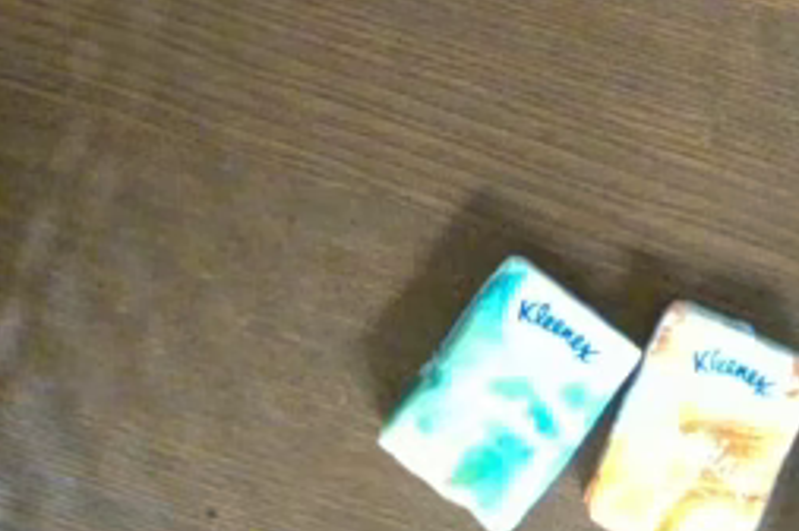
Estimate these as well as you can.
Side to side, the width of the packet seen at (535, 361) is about five centimetres.
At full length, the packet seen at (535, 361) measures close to eight centimetres.
